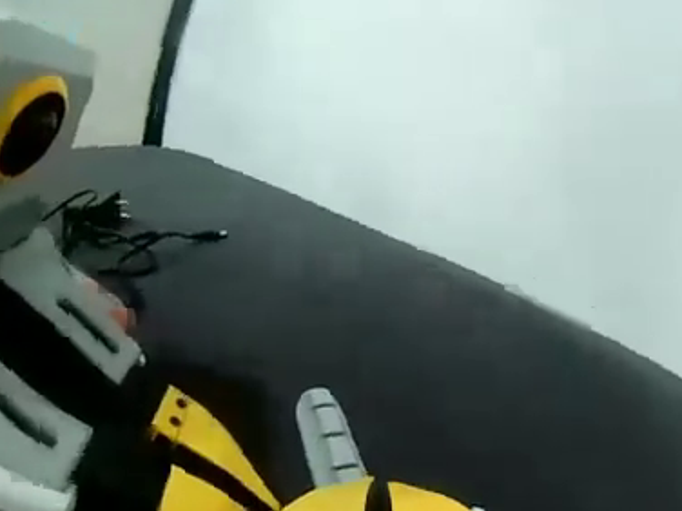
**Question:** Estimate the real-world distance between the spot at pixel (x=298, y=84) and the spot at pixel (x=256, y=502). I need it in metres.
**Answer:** 0.624 meters

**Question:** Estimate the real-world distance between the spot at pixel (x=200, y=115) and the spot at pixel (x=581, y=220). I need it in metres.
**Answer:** 0.789 meters

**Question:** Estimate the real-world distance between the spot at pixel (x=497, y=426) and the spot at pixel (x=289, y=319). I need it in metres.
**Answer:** 0.143 meters

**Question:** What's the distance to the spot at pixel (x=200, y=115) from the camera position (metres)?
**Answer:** 0.805 meters

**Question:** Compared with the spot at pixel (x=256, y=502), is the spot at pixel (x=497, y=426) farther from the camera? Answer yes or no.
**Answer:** yes

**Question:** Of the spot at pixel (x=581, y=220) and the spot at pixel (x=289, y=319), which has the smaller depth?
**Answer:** the spot at pixel (x=289, y=319)

